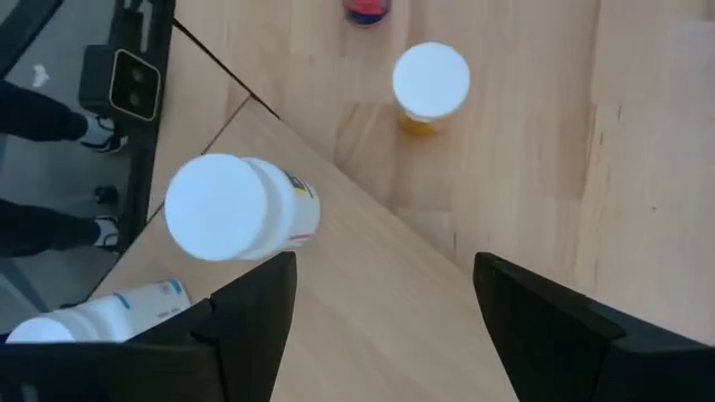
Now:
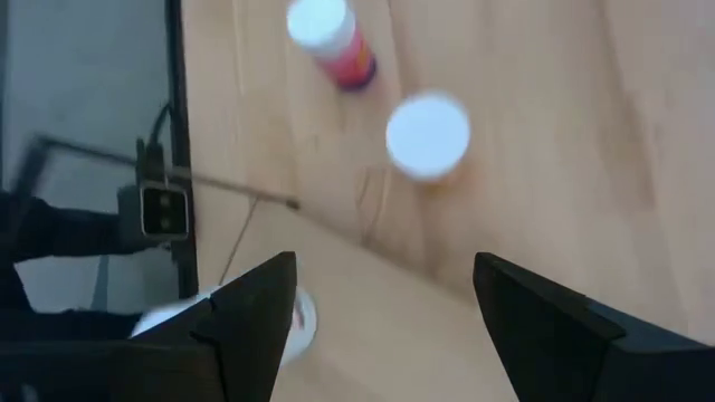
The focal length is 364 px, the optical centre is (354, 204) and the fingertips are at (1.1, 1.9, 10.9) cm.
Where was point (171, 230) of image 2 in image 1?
[139, 108]
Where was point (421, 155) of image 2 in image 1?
[421, 98]
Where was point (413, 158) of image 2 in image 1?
[413, 99]
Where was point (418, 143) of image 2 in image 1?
[422, 86]
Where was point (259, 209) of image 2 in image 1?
[248, 105]
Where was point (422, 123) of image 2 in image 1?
[431, 68]
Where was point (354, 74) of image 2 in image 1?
[370, 4]
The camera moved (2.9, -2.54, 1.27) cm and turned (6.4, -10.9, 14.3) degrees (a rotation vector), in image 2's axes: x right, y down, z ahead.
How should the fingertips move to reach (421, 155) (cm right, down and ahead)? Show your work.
Same point in image 1: (421, 98)
Lens distortion: small
Without the rotation = (421, 98) rotated by (-6.4, 10.9, -14.3) degrees = (468, 115)
Shift in x = 468 - 421 = 47 px
Pixels from centre = 468 - 354 = 114 px
Depth = (focal length · move right - pixels from centre · move ahead) / shift = (364 · 2.9 - 114 · 1.27) / 47 = (1055.6 - 144.78) / 47 = 910.82 / 47 = 19.4 cm
Right of the camera = (x - centre x) · depth / focal length = (421 - 354) · 19.4 / 364 = 3.6 cm
Down from the camera = (y - centre y) · depth / focal length = (155 - 204) · 19.4 / 364 = -2.6 cm
Offset = (right, down, depth) - fingertips = (3.6, -2.6, 19.4) - (1.1, 1.9, 10.9) = (2.5, -4.5, 8.5) cm
Is that point where the fingertips would close? no
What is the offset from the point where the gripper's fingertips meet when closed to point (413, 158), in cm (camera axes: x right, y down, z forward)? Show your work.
Same point in image 1: (413, 99)
Lens distortion: small
Without the rotation = (413, 99) rotated by (-6.4, 10.9, -14.3) degrees = (460, 118)
Shift in x = 460 - 413 = 47 px
Pixels from centre = 460 - 354 = 106 px
Depth = (focal length · move right - pixels from centre · move ahead) / shift = (364 · 2.9 - 106 · 1.27) / 47 = (1055.6 - 134.62) / 47 = 920.98 / 47 = 19.6 cm
Right of the camera = (x - centre x) · depth / focal length = (413 - 354) · 19.6 / 364 = 3.2 cm
Down from the camera = (y - centre y) · depth / focal length = (158 - 204) · 19.6 / 364 = -2.5 cm
Offset = (right, down, depth) - fingertips = (3.2, -2.5, 19.6) - (1.1, 1.9, 10.9) = (2.1, -4.4, 8.7) cm
Is that point where the fingertips would close? no
